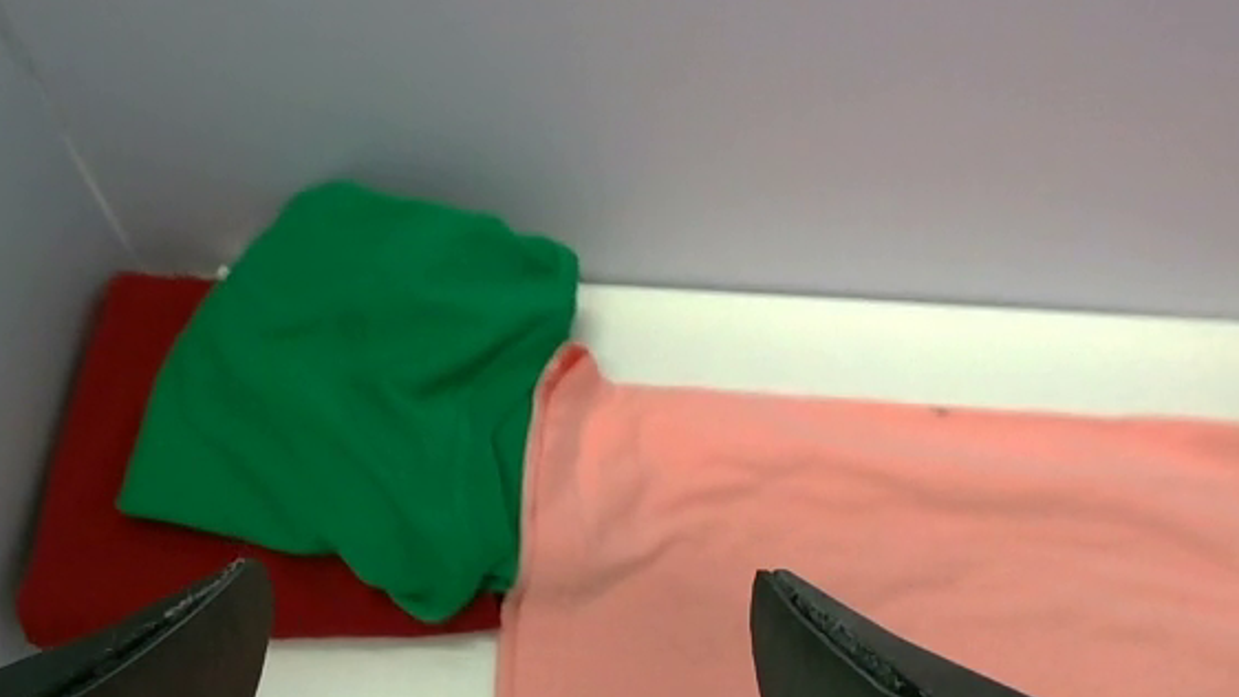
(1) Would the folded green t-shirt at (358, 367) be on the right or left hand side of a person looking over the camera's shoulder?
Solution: left
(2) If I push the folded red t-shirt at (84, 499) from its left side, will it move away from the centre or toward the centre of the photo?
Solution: toward the centre
